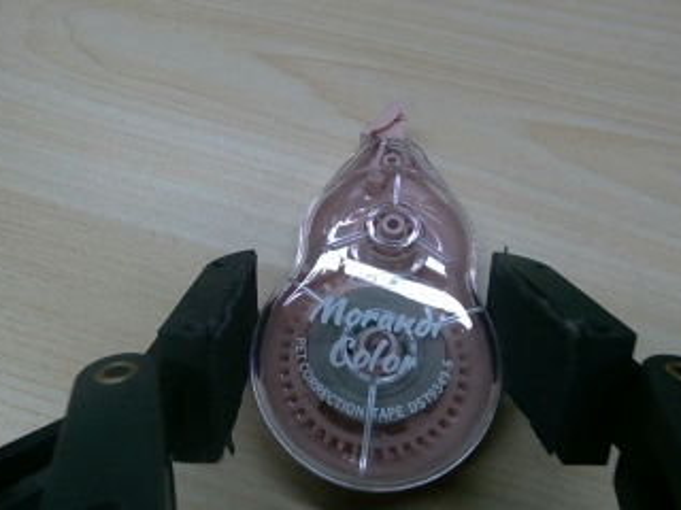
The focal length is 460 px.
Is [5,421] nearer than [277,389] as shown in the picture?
No

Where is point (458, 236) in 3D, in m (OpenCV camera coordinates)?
(0.024, -0.004, 0.095)

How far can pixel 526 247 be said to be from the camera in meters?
0.13

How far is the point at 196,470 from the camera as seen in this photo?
0.328 feet

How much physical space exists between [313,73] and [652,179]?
10.9 centimetres

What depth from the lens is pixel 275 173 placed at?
135 millimetres

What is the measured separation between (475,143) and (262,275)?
76 mm

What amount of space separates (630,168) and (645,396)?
99 mm

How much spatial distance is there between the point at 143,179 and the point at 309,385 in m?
0.09

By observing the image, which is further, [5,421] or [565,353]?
[5,421]

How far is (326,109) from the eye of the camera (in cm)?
14.6

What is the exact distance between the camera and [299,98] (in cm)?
14.8

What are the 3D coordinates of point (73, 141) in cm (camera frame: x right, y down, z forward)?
(-8.1, -3.5, 13.8)

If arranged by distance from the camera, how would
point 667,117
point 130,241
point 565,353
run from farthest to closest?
point 667,117, point 130,241, point 565,353

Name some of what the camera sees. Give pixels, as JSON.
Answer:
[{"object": "pink see-through correction tape", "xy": [377, 351]}]

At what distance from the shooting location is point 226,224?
127 mm

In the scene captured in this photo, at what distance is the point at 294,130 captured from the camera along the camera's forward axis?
14.2 centimetres

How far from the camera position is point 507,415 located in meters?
0.10
